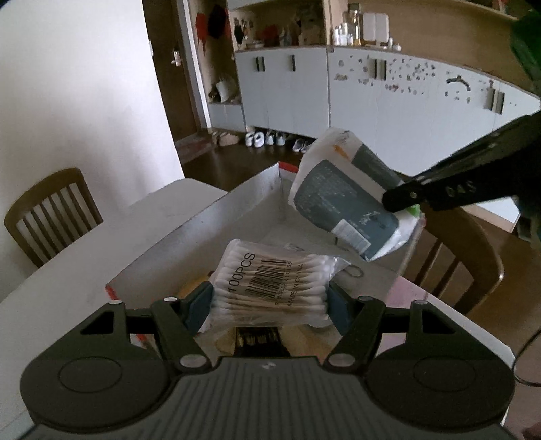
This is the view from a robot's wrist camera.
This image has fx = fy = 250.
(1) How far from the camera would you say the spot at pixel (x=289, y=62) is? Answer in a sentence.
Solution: The camera sees the spot at pixel (x=289, y=62) at a depth of 5.7 ft.
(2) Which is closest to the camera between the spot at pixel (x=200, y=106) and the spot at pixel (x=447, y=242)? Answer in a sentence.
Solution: Weighing the spot at pixel (x=200, y=106) against the spot at pixel (x=447, y=242) for camera distance, the nearer is the spot at pixel (x=447, y=242).
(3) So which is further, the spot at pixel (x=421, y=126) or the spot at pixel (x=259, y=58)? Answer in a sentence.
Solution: Of the spot at pixel (x=421, y=126) and the spot at pixel (x=259, y=58), the one with the larger depth is the spot at pixel (x=259, y=58).
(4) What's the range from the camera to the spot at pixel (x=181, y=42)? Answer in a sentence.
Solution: From the look of it, the spot at pixel (x=181, y=42) is 7.3 ft from the camera.
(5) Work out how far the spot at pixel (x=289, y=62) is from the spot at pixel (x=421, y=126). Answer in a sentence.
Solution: The vector from the spot at pixel (x=289, y=62) to the spot at pixel (x=421, y=126) has a length of 3.7 ft.
